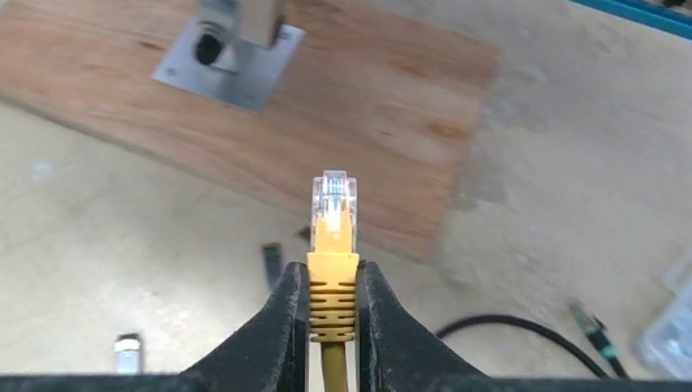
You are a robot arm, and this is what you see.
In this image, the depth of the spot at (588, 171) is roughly 477 mm.
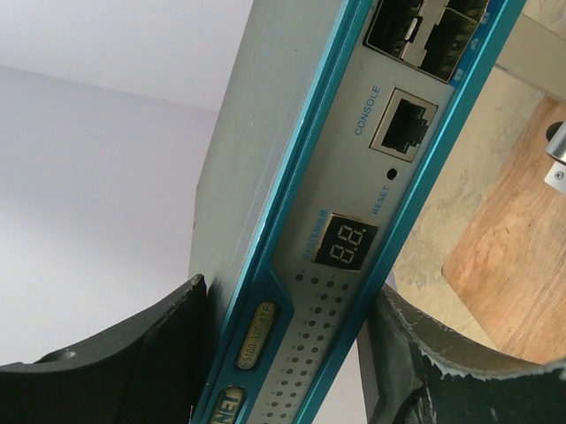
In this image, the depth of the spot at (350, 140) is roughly 94 mm.
